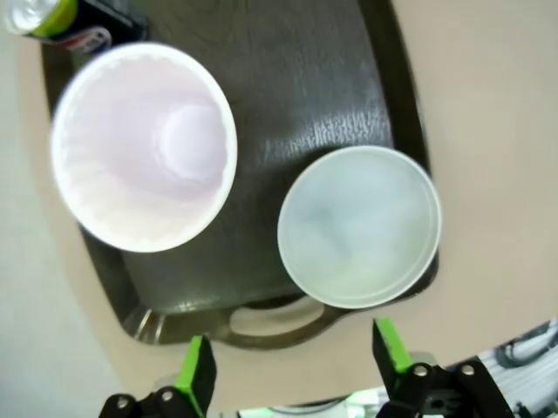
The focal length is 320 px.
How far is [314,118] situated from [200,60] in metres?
0.099

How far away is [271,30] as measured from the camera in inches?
8.39

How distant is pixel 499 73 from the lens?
0.714ft

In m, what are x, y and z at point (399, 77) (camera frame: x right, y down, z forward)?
(0.090, -0.102, 0.209)

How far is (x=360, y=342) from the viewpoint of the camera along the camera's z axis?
284 millimetres

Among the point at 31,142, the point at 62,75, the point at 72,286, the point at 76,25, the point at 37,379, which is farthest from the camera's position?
the point at 37,379

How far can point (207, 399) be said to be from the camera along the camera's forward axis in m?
0.105

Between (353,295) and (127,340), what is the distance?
234mm

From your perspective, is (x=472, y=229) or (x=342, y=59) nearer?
(x=342, y=59)

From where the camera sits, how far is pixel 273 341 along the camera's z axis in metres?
0.246

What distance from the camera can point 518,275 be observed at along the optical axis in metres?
0.268

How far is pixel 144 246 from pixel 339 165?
137mm

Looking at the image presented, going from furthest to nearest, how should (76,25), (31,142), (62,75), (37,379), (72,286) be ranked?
(37,379)
(72,286)
(31,142)
(62,75)
(76,25)

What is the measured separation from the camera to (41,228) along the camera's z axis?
10.21 inches

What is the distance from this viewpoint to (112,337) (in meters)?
0.286

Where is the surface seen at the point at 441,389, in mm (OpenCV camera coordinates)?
(51, 55, 79)

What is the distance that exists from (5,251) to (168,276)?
0.726 feet

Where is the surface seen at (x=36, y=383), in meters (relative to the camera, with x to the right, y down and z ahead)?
(-0.362, 0.254, 0.319)

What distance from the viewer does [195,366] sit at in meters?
0.104

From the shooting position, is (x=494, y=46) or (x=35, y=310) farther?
(x=35, y=310)

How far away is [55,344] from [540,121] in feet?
1.951

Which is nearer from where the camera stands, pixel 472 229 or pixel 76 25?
pixel 76 25

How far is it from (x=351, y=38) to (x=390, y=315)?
24.5cm
